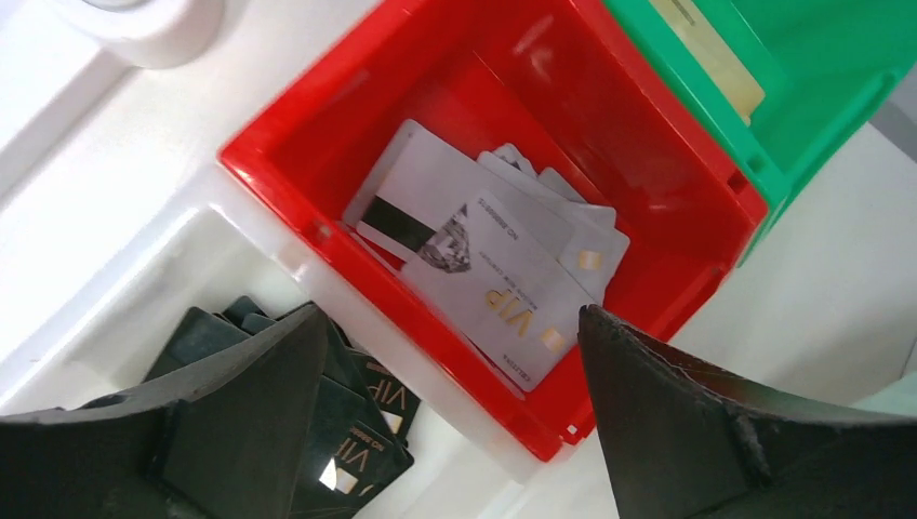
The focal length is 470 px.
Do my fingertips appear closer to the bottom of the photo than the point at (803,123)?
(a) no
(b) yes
b

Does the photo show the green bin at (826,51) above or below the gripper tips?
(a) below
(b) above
b

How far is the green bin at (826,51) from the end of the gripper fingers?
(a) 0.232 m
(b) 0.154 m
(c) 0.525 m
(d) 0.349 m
a

